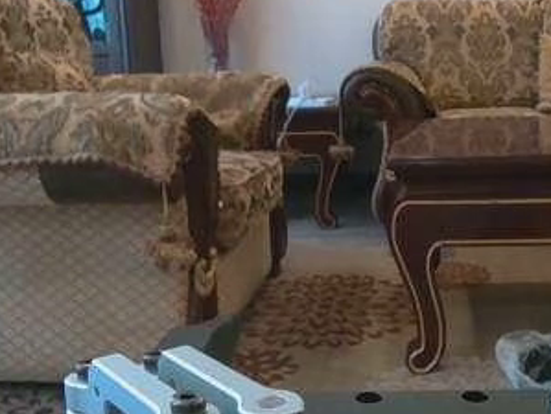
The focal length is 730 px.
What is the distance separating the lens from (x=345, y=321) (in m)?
2.043

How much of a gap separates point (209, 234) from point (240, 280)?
1.210 ft

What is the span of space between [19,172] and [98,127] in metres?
0.181

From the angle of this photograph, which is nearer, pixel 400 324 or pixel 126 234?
pixel 126 234

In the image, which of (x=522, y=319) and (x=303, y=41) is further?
(x=303, y=41)

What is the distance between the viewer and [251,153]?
2.186 m

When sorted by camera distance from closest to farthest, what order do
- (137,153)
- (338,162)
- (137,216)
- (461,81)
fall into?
(137,153), (137,216), (338,162), (461,81)

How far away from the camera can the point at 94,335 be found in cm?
161.9

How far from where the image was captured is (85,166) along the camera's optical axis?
54.80 inches

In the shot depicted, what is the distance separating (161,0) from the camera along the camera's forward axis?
3.785m

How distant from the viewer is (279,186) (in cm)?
213.5

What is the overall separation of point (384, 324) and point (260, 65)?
6.637ft

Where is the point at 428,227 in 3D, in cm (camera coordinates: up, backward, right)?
(-4.6, -161.1, 34.4)

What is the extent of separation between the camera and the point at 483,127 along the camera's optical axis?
205.1cm

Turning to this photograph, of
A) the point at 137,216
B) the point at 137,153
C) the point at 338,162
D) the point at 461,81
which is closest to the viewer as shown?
the point at 137,153

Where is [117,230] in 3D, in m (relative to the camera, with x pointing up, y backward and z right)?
(-0.048, -1.558, -0.322)

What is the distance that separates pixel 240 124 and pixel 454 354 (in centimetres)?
93.9

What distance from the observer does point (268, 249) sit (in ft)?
7.675

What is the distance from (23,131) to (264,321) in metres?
0.921

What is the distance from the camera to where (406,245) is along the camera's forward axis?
1628 millimetres

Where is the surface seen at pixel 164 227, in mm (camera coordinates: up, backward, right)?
(-37, -1410, -204)

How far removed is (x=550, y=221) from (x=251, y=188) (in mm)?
733

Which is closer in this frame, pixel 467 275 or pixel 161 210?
pixel 161 210
